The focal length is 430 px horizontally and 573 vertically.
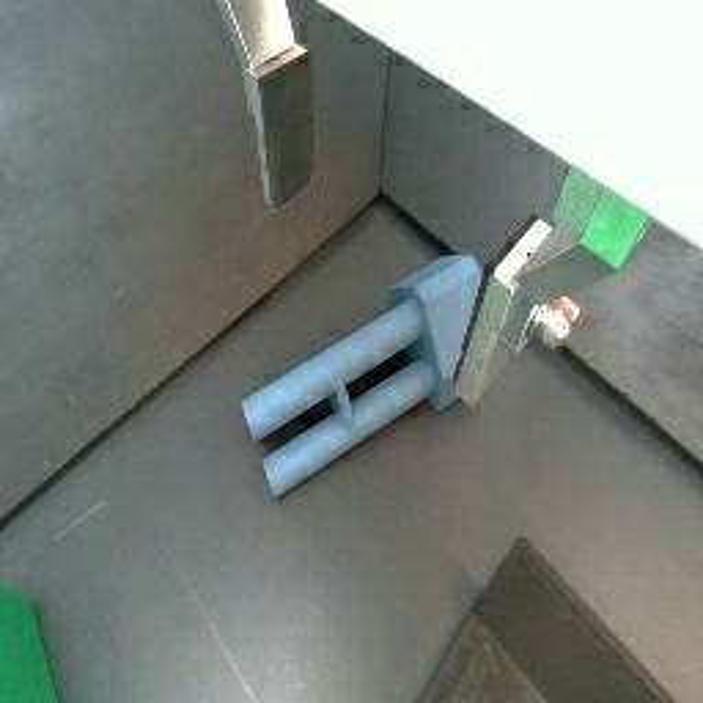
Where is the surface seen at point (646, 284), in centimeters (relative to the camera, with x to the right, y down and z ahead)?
(19.1, -3.3, 26.8)

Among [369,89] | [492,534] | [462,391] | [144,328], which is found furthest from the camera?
[369,89]

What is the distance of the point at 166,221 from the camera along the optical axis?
0.277 meters

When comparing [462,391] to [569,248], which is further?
[462,391]

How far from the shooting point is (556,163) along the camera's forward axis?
294 mm

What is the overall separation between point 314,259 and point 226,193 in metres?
0.078

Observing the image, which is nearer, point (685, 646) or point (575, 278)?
point (575, 278)

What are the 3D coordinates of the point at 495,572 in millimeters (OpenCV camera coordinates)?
(84, 91, 237)

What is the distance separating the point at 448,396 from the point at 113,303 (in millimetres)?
212

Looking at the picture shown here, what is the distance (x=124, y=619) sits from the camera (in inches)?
8.91

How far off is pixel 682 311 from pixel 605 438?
2.85 inches

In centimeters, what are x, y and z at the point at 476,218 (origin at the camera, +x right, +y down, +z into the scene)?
(10.0, -7.7, 32.2)

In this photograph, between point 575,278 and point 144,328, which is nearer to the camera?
point 575,278

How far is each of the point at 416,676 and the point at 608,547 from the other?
12.4cm

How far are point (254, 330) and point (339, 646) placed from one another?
166 millimetres

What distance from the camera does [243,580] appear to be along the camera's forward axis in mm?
235

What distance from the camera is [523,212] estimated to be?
12.01 inches

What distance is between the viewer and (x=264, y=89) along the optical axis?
0.131 m

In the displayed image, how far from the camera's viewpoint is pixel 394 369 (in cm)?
29.5

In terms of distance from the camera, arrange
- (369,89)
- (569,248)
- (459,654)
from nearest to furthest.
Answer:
(569,248)
(459,654)
(369,89)

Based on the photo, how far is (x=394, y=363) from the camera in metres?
0.297

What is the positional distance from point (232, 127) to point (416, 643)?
26.7 cm

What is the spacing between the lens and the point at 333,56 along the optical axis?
0.331m
